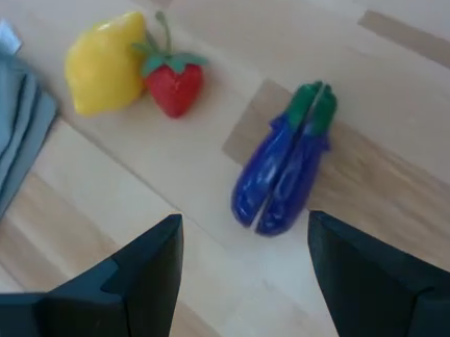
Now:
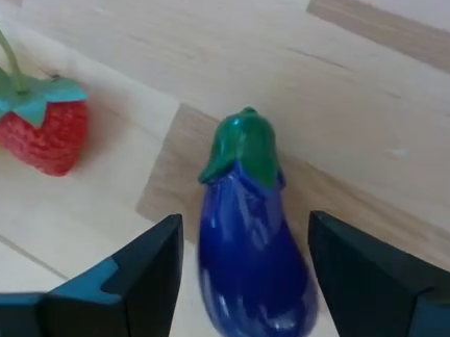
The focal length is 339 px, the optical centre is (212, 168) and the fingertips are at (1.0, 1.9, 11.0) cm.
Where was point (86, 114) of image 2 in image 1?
[202, 78]
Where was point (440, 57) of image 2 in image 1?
out of view
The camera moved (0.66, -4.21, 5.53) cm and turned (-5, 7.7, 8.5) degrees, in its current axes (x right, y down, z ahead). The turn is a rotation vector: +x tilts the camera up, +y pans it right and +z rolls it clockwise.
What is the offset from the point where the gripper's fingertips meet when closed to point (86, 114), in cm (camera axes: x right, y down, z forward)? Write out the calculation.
In image 1: (202, 78)
Lens distortion: small
Corrected for the turn = (202, 78) rotated by (5, -7.7, -8.5) degrees = (139, 50)
Shift in y = 50 - 114 = -64 px
Pixels from centre = 50 - 168 = -118 px
Depth = (focal length · move down - pixels from centre · move ahead) / shift = (339 · (-4.21) - (-118) · 5.53) / (-64) = (-1427.19 - (-652.54)) / (-64) = -774.65 / (-64) = 12.1 cm
Right of the camera = (x - centre x) · depth / focal length = (86 - 212) · 12.1 / 339 = -4.5 cm
Down from the camera = (y - centre y) · depth / focal length = (114 - 168) · 12.1 / 339 = -1.9 cm
From the fingertips = (right, down, depth) - fingertips = (-4.5, -1.9, 12.1) - (1.0, 1.9, 11.0) = (-5.5, -3.8, 1.1) cm
Would the fingertips close on that exact spot? no
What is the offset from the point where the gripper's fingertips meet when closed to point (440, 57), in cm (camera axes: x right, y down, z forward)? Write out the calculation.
In image 1: out of view, so can't triangulate
Depth by eye ≈ 10.1 cm
Right of the camera = (x - centre x) · depth / focal length = (440 - 212) · 10.1 / 339 = 6.8 cm
Down from the camera = (y - centre y) · depth / focal length = (57 - 168) · 10.1 / 339 = -3.3 cm
From the fingertips = (right, down, depth) - fingertips = (6.8, -3.3, 10.1) - (1.0, 1.9, 11.0) = (5.8, -5.2, -0.9) cm
Would the fingertips close on that exact spot? no
